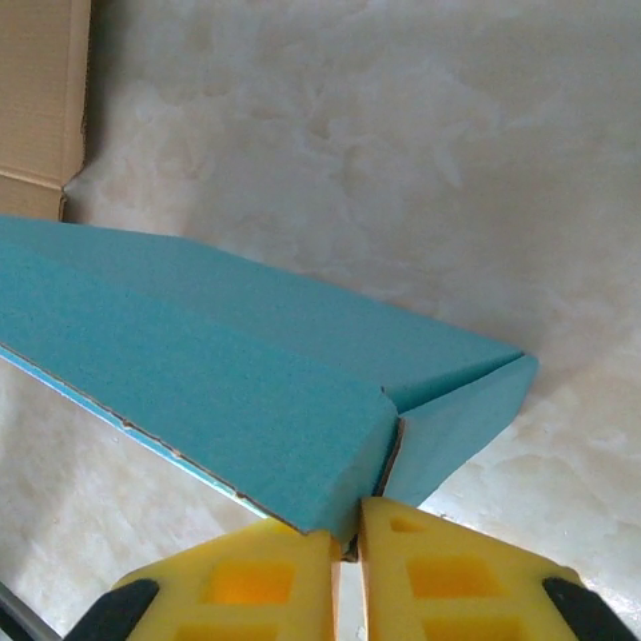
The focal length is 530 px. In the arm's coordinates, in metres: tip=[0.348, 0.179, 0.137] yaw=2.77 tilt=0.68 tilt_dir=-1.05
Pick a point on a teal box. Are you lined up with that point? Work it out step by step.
Teal box: pixel (310, 397)
Where the gripper would land if lowered straight down: (435, 469)
Offset right in the image ≈ -0.008 m
Offset up in the image ≈ 0.023 m
Image right, in the arm's axes = (cos(yaw), sin(yaw)) = (cos(2.77), sin(2.77)) = (-0.932, 0.363)
Image up, in the arm's axes = (-sin(yaw), cos(yaw)) = (-0.363, -0.932)
Move = offset right · image right + offset up · image up = -0.008 · (-0.932, 0.363) + 0.023 · (-0.363, -0.932) = (-0.001, -0.024) m
Goal = tip + move = (0.348, 0.179) + (-0.001, -0.024) = (0.347, 0.155) m
Distance to move = √((-0.001)² + (-0.024)²) = 0.024 m
Lined up (within 0.02 m)? 0.024 ≥ 0.02, so no
